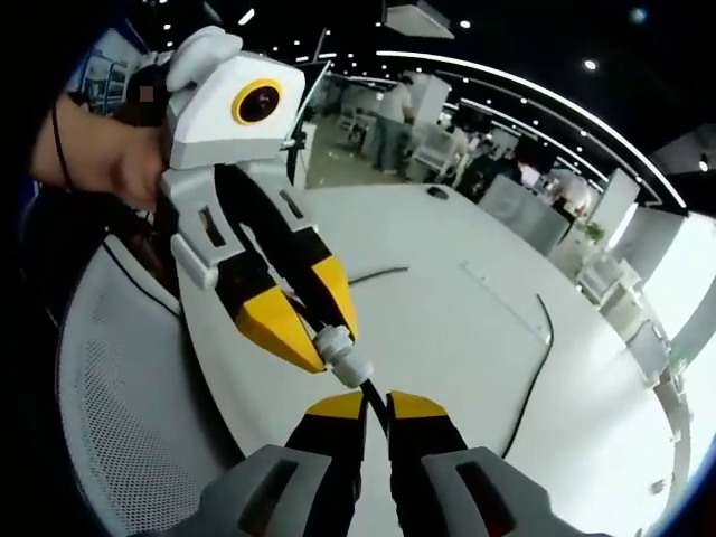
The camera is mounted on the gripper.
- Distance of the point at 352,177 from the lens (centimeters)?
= 290.1
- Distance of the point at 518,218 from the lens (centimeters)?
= 93.0
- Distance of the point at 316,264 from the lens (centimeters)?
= 12.8
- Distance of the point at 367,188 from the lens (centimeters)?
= 78.0
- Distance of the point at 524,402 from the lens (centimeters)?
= 30.5
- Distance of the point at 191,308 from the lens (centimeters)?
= 28.2
